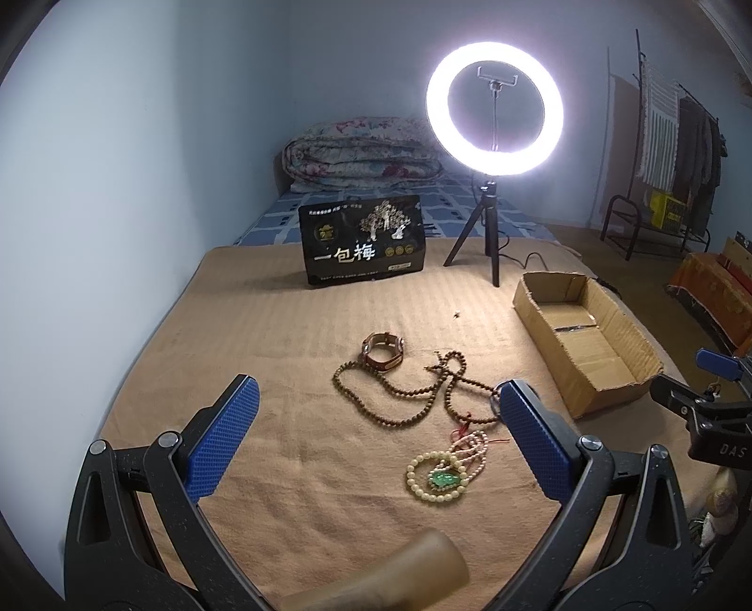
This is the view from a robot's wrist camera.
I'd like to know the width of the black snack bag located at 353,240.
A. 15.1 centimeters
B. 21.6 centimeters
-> A
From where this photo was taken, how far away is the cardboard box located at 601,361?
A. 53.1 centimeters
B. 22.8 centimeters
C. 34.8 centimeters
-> C
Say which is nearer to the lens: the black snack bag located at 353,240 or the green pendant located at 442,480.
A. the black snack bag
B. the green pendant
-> B
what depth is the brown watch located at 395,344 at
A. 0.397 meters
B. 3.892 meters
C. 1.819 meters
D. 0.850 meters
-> A
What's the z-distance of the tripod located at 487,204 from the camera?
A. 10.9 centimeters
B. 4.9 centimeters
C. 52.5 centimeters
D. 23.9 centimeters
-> C
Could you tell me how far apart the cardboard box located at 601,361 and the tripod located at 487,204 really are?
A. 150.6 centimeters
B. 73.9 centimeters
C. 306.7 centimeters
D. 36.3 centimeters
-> D
